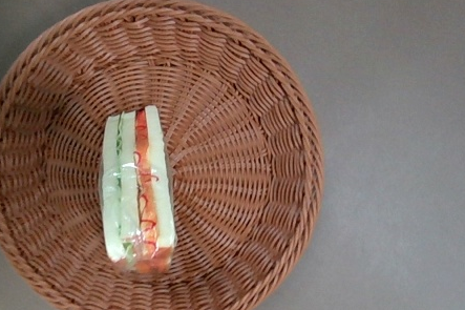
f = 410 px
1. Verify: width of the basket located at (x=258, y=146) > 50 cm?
no
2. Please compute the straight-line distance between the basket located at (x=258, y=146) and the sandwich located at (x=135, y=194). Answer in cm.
13.1 cm
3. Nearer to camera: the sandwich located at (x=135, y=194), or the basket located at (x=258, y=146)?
the sandwich
